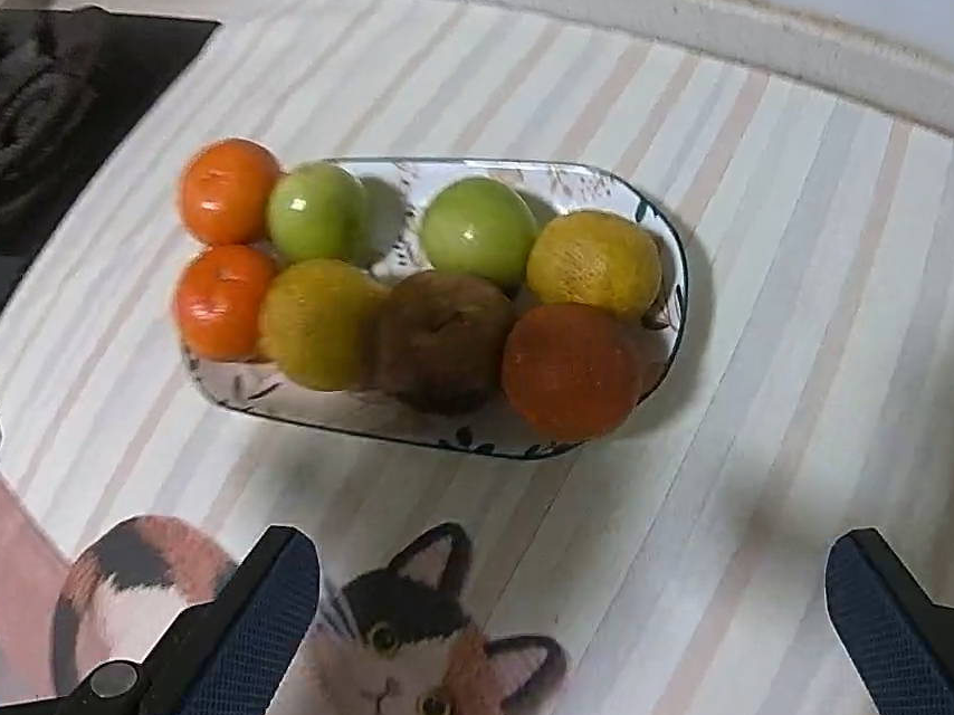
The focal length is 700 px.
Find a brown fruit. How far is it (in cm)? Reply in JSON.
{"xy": [571, 370], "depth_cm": 25.8}
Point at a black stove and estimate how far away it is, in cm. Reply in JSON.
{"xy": [0, 143], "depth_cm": 49.0}
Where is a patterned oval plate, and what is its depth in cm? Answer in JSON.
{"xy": [403, 189], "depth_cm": 37.5}
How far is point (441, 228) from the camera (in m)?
0.318
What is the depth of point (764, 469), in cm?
30.1
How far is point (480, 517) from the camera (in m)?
0.309
